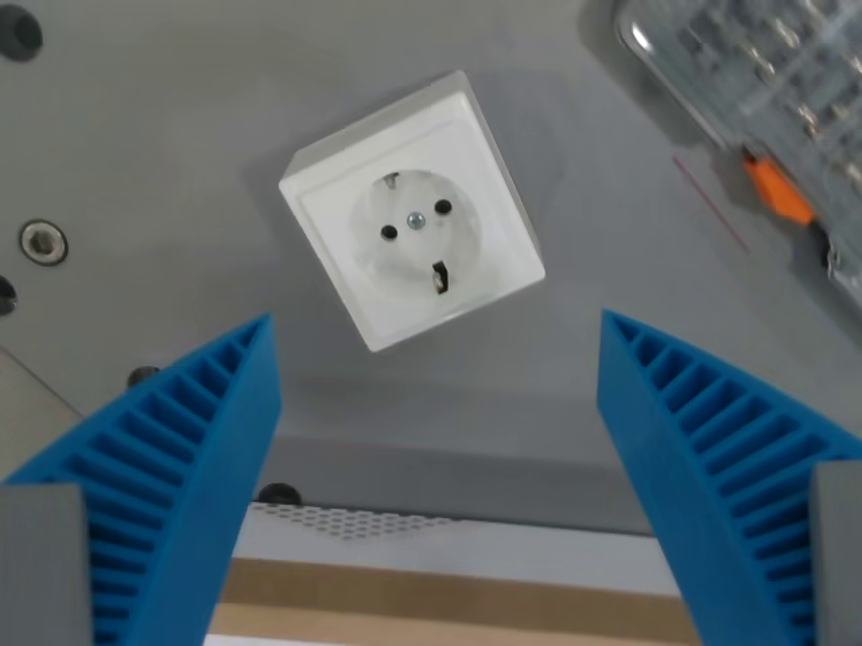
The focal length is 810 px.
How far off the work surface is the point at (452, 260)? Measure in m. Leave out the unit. 0.038
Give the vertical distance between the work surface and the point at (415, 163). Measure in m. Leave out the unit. 0.048
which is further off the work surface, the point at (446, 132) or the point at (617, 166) point at (446, 132)
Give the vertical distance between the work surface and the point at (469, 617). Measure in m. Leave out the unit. 0.057
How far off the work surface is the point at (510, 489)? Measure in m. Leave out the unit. 0.000
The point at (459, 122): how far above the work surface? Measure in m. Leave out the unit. 0.047
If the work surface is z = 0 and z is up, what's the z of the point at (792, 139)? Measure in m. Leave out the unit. 0.018
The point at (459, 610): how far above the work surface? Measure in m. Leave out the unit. 0.054
